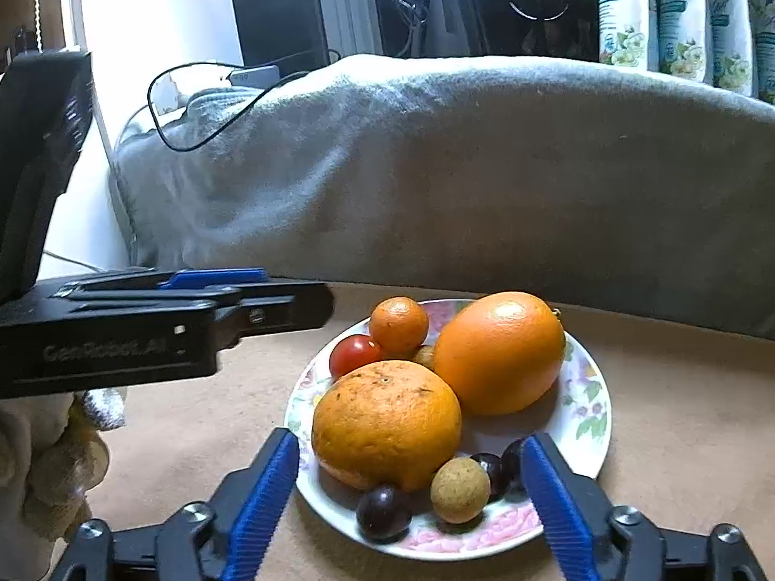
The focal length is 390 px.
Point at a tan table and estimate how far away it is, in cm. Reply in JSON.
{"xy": [686, 443], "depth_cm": 17.8}
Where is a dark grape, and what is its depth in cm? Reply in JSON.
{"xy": [383, 512], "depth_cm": 14.6}
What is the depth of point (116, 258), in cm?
43.5
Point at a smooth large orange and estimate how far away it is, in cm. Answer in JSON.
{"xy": [502, 352], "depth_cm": 18.4}
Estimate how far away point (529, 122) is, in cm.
19.6
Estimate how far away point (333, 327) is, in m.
0.308
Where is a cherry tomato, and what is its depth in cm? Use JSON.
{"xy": [354, 355], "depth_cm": 22.1}
